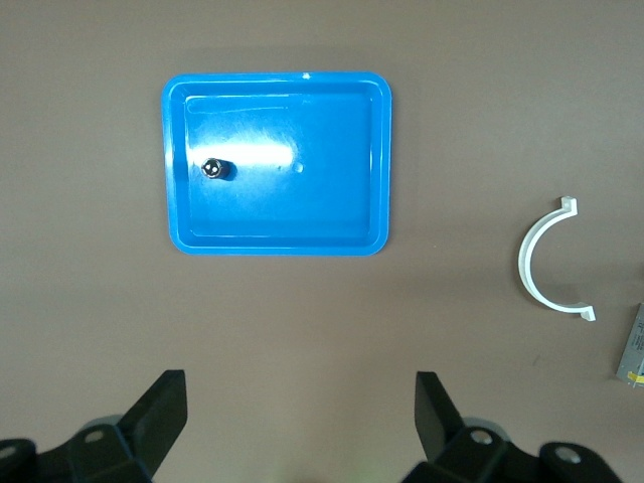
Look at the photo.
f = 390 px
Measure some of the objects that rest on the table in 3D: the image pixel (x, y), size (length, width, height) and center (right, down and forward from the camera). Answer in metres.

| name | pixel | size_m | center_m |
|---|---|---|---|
| blue plastic tray | [283, 164] | [0.329, 0.260, 0.033] | [-0.067, -0.109, 0.585] |

